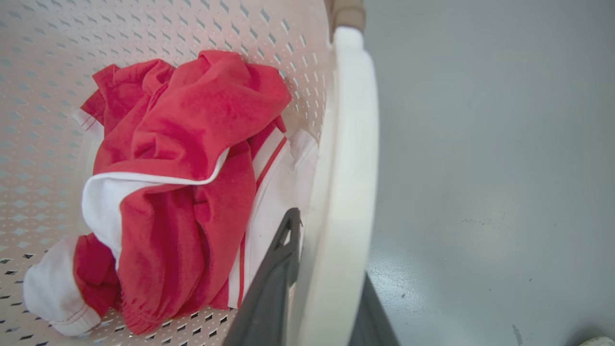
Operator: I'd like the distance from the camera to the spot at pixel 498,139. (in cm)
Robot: 30.4 cm
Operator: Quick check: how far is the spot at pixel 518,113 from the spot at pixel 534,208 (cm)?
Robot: 12.9 cm
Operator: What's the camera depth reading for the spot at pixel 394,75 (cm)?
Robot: 32.9 cm
